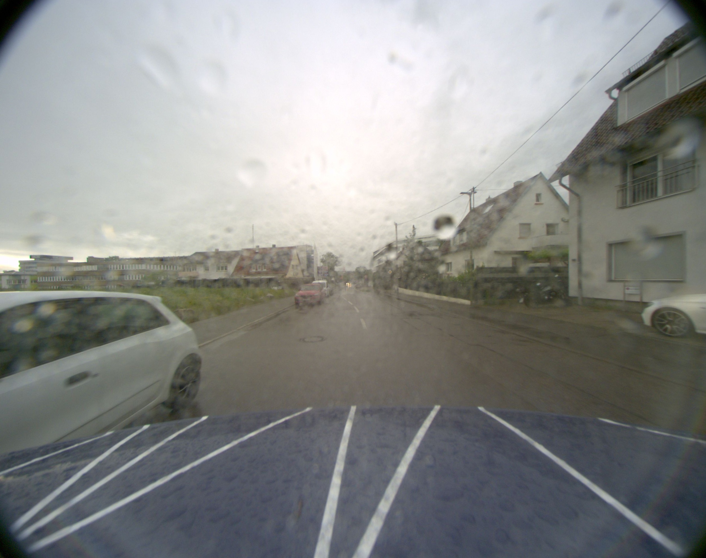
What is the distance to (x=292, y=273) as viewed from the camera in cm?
4963

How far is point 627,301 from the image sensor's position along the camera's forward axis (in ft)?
30.7

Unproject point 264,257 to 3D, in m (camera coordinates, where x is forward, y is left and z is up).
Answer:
(50.58, 18.34, 5.02)

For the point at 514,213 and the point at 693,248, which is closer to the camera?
the point at 693,248

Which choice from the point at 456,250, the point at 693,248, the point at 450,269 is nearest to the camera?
the point at 693,248

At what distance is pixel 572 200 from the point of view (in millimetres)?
11431

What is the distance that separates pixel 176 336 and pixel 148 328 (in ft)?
1.77

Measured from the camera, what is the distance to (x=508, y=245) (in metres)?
19.7

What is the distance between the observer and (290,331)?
28.1 feet

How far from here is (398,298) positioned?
23.1 metres

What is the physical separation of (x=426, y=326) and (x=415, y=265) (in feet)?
116

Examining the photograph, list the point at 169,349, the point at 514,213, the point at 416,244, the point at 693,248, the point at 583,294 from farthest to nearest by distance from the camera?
the point at 416,244 → the point at 514,213 → the point at 583,294 → the point at 693,248 → the point at 169,349

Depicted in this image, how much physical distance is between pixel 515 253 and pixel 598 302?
9985 millimetres

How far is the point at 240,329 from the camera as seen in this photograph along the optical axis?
30.0 feet

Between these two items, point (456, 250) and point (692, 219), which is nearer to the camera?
point (692, 219)

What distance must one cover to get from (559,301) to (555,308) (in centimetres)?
49

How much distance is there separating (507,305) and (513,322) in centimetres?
423

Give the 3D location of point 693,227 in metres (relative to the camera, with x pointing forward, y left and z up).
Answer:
(7.47, -10.21, 1.64)

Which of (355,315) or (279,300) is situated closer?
(355,315)

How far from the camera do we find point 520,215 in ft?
64.4

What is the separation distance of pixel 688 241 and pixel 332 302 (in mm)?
17284

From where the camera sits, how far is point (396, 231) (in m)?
33.3

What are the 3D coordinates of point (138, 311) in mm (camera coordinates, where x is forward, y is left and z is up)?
(2872, 2500, -349)
